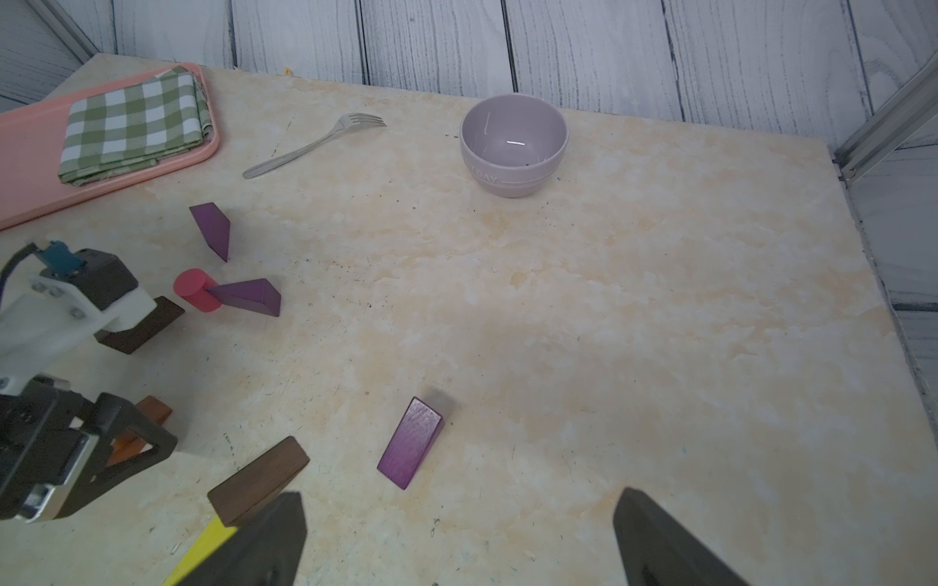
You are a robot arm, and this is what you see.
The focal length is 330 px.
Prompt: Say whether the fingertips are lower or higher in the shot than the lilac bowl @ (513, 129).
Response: lower

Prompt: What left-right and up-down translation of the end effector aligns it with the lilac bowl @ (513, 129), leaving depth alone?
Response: right: 2.1 in and up: 3.7 in

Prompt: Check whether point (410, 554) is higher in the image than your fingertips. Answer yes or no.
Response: no

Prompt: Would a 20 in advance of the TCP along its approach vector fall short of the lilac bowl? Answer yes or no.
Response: no

